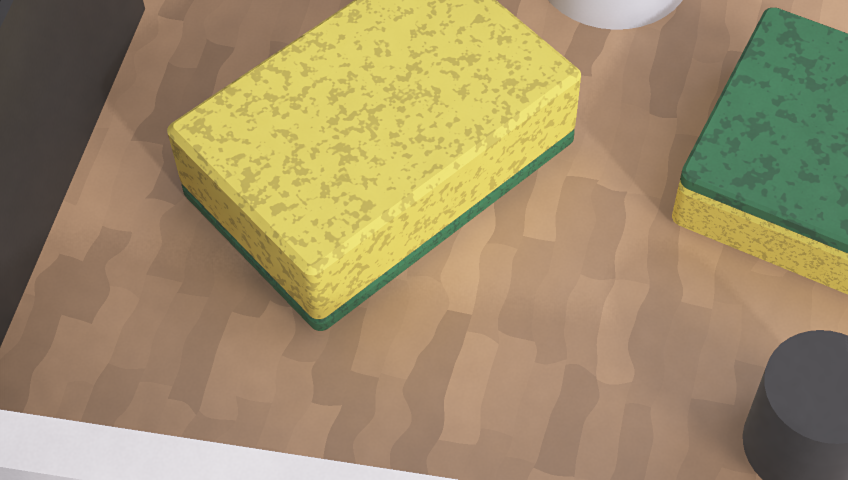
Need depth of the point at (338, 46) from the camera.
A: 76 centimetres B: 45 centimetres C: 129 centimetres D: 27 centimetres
B

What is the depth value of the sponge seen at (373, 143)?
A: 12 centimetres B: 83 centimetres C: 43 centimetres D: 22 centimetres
C

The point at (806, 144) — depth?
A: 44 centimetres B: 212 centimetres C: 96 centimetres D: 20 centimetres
A

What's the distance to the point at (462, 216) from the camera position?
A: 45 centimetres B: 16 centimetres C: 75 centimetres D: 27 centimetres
A

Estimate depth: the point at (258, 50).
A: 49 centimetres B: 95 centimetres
A

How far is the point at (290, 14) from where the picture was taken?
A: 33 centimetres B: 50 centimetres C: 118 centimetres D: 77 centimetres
B

